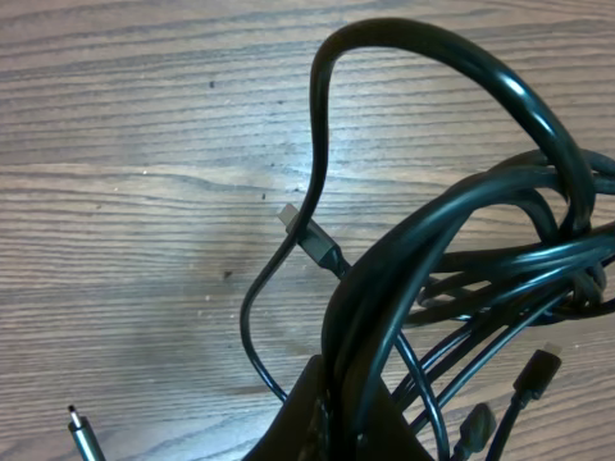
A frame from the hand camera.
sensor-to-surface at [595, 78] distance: 309mm
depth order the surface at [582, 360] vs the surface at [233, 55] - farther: The surface at [582, 360]
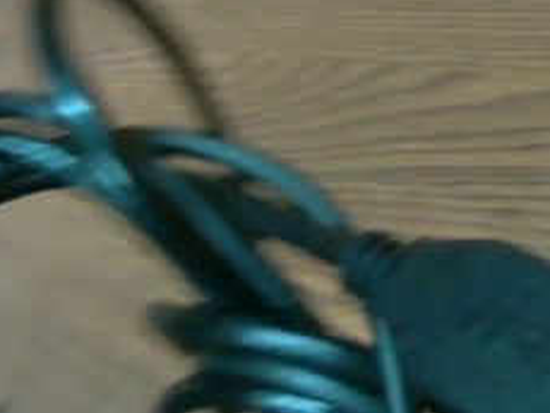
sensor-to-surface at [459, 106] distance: 359mm
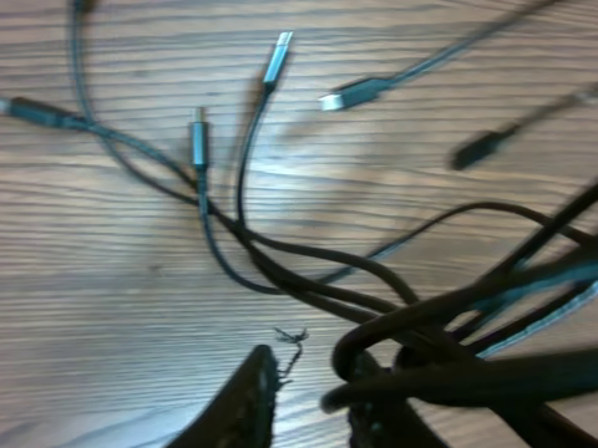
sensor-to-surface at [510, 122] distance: 309mm
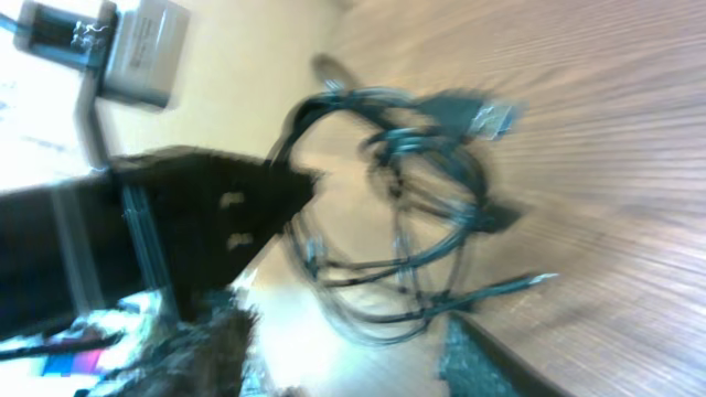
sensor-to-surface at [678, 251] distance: 218mm
